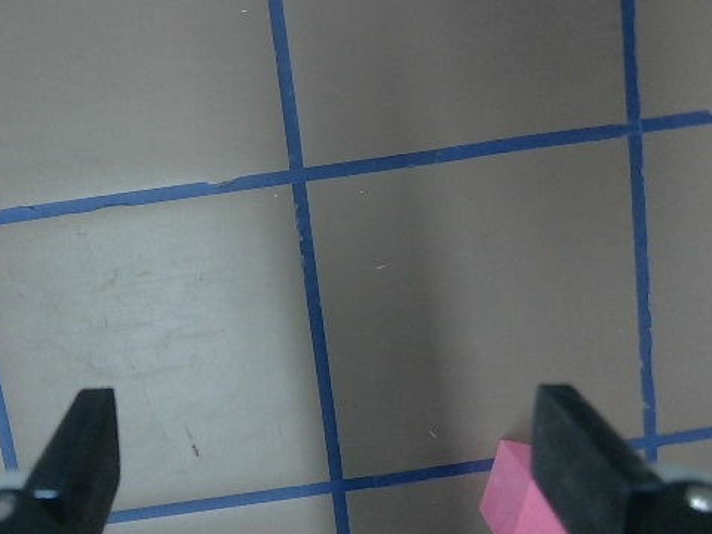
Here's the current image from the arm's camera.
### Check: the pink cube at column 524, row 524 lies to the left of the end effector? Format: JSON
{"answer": false}

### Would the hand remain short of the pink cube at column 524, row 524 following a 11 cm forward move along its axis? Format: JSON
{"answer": true}

